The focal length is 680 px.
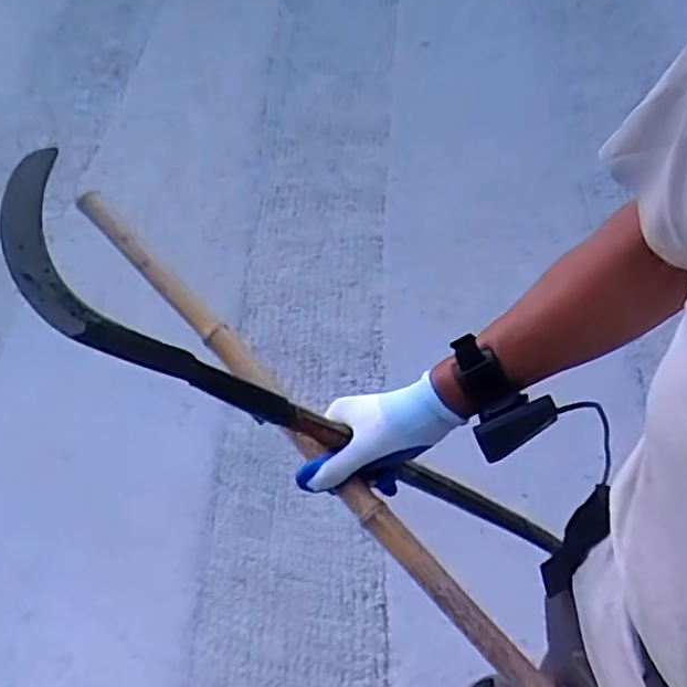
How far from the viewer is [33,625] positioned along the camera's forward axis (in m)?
1.28

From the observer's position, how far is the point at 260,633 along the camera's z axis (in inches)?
49.46

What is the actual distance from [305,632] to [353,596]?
4.22 inches

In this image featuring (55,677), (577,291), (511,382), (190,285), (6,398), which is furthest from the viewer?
(190,285)

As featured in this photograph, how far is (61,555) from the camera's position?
134.6 centimetres

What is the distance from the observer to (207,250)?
1.73m

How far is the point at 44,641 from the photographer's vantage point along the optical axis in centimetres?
126.6

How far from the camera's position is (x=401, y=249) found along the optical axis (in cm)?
181.8

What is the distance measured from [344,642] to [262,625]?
154 millimetres

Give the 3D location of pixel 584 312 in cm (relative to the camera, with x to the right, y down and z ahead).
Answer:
(18.4, -2.4, 51.7)

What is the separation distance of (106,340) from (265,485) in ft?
3.38

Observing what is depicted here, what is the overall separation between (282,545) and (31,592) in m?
0.48

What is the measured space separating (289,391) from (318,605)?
18.25 inches

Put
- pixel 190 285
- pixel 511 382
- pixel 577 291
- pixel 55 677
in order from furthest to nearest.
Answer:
pixel 190 285 > pixel 55 677 > pixel 511 382 > pixel 577 291

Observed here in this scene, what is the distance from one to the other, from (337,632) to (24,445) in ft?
2.49

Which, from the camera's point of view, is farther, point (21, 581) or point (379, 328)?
point (379, 328)

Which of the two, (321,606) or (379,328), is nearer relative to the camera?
(321,606)

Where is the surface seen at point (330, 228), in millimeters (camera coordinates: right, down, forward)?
(-34, -312, 1833)

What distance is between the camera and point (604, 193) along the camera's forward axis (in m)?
1.85

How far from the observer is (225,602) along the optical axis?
4.233ft

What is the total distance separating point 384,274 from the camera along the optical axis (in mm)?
1747

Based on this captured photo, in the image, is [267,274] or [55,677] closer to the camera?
[55,677]

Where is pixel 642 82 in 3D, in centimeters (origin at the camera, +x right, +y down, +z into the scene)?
(94.4, -82.6, 213.5)
